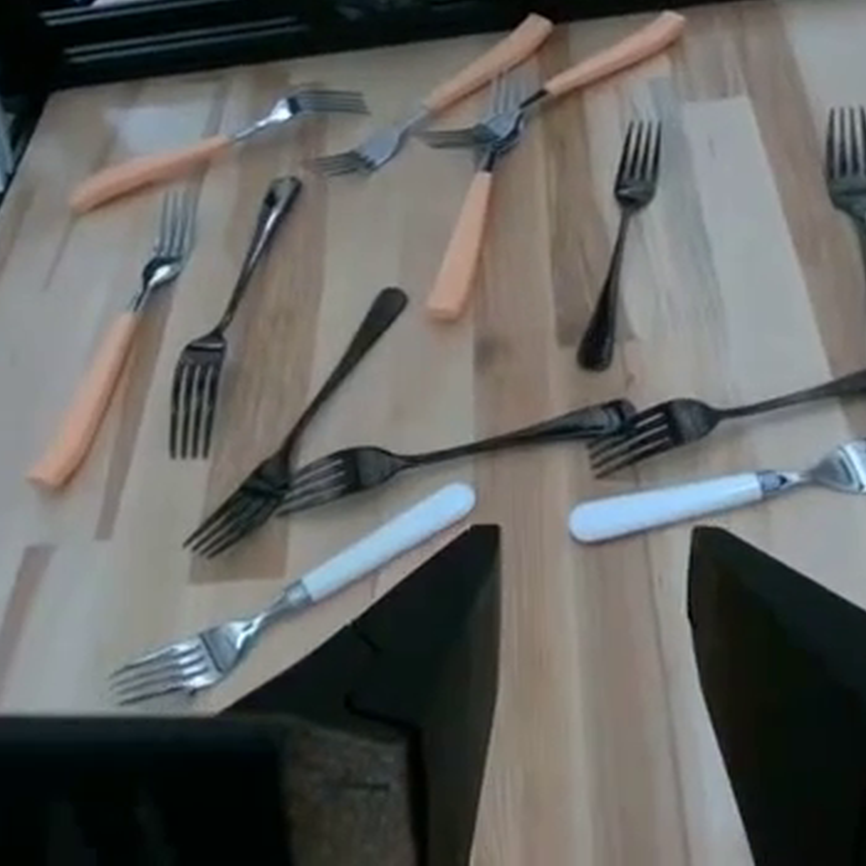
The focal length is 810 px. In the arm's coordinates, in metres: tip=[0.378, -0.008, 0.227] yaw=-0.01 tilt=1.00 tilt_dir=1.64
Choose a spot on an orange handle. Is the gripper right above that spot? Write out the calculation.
Orange handle: at (60, 458)
Going straight down, the gripper lands at: (628, 844)
Gap right in the image ≈ -0.273 m
Gap up in the image ≈ 0.176 m
Image right, in the arm's axes = (cos(yaw), sin(yaw)) = (cos(-0.01), sin(-0.01)) = (1.000, -0.010)
Image up, in the arm's axes = (-sin(yaw), cos(yaw)) = (0.010, 1.000)
Move = gap right × image right + gap up × image up = -0.273 × (1.000, -0.010) + 0.176 × (0.010, 1.000) = (-0.271, 0.179) m
Goal = tip + move = (0.378, -0.008) + (-0.271, 0.179) = (0.107, 0.171) m
Length of the move = √((-0.271)² + 0.179²) = 0.325 m
Lined up (within 0.02 m)? 0.325 ≥ 0.02, so no
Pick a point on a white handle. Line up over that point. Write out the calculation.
White handle: at (446, 505)
Going straight down, the gripper lands at: (628, 844)
Gap right in the image ≈ -0.072 m
Gap up in the image ≈ 0.140 m
Image right, in the arm's axes = (cos(yaw), sin(yaw)) = (cos(-0.01), sin(-0.01)) = (1.000, -0.010)
Image up, in the arm's axes = (-sin(yaw), cos(yaw)) = (0.010, 1.000)
Move = gap right × image right + gap up × image up = -0.072 × (1.000, -0.010) + 0.140 × (0.010, 1.000) = (-0.071, 0.141) m
Goal = tip + move = (0.378, -0.008) + (-0.071, 0.141) = (0.307, 0.133) m
Length of the move = √((-0.071)² + 0.141²) = 0.158 m
Lined up before moving (within 0.02 m)? 0.158 ≥ 0.02, so no
